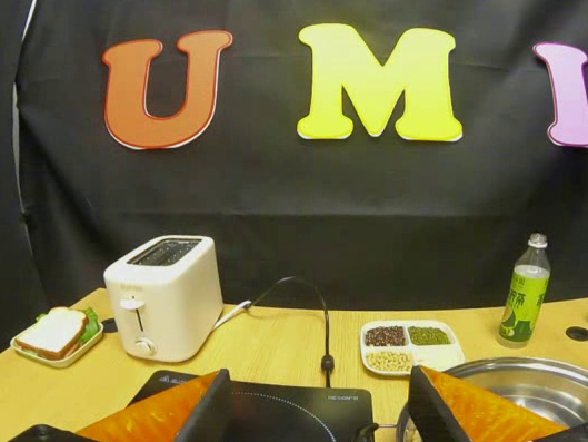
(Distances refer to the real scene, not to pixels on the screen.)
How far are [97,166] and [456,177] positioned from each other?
0.79 meters

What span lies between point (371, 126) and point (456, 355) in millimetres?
515

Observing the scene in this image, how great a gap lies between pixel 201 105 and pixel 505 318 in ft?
2.41

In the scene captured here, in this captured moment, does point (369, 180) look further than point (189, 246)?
Yes

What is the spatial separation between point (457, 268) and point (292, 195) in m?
0.40

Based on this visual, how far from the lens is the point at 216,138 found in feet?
2.34

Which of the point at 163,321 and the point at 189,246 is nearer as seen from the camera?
the point at 163,321

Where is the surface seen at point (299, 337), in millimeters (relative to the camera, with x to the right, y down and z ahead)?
(6, 219, 559)

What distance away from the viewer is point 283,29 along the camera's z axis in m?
0.65

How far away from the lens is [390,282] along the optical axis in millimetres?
733

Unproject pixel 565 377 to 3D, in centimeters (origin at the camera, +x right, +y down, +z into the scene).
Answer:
(31.5, 21.4, 28.7)

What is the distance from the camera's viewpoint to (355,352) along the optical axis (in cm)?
50.5

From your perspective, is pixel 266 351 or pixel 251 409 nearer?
pixel 251 409

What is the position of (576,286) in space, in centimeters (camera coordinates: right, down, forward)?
(65.7, 17.7, 62.4)

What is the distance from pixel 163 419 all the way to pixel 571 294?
0.89m

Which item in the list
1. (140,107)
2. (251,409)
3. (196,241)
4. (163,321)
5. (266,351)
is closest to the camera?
(251,409)

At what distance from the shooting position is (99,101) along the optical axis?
0.69 metres

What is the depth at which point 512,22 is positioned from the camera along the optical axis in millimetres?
567

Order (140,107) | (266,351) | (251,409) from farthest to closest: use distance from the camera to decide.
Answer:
(140,107)
(266,351)
(251,409)

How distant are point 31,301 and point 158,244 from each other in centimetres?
47.8

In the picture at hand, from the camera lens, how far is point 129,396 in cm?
37.5

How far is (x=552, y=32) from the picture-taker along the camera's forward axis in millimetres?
543

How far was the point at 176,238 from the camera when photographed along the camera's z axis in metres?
0.61
